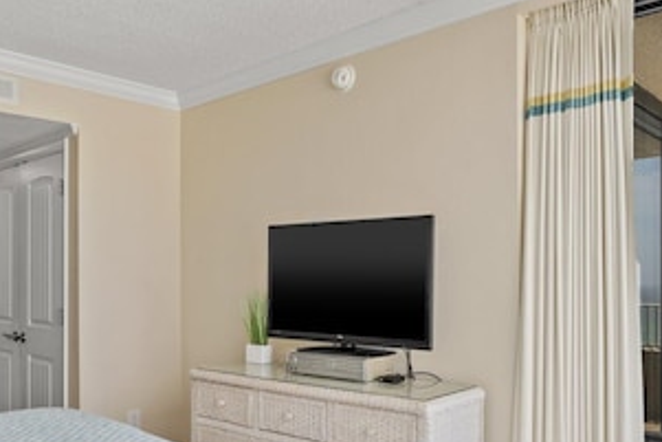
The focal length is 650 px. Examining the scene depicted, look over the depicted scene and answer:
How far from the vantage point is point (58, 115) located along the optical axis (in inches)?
150

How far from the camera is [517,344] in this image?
8.47 ft

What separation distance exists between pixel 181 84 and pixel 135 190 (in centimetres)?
72

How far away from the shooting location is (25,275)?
4.41 m

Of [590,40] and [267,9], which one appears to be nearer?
[590,40]

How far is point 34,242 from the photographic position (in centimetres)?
435

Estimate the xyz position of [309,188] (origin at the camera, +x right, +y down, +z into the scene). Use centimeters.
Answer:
(-12, -17, 348)

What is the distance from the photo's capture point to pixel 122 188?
4025mm

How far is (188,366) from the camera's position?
4.17 meters

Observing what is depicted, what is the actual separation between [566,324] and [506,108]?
0.91 metres

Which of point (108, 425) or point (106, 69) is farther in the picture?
point (106, 69)

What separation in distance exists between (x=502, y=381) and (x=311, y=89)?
71.3 inches

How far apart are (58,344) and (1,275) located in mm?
1034

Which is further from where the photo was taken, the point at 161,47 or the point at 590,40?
the point at 161,47

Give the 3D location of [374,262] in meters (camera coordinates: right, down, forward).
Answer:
(0.20, 0.20, 2.96)

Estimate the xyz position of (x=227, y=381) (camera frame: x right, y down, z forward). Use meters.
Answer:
(-0.49, 0.77, 3.06)

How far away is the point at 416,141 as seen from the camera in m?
3.03

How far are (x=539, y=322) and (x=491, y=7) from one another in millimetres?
1311

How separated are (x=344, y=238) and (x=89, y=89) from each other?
6.26 ft

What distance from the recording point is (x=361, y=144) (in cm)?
326

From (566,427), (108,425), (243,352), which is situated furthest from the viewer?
(243,352)

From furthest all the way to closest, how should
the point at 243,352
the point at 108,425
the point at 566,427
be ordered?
1. the point at 243,352
2. the point at 566,427
3. the point at 108,425

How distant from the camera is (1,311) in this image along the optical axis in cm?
466
